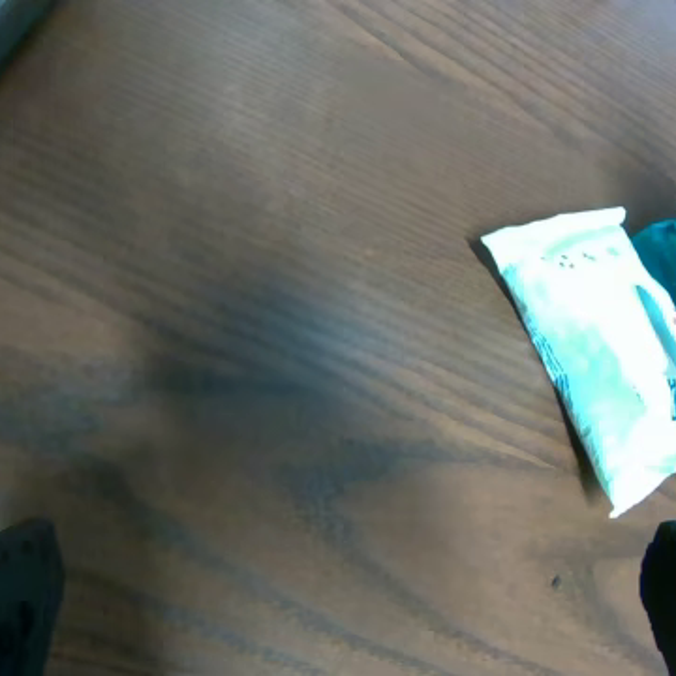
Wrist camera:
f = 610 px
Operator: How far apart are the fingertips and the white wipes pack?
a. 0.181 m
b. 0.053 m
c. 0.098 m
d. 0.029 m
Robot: a
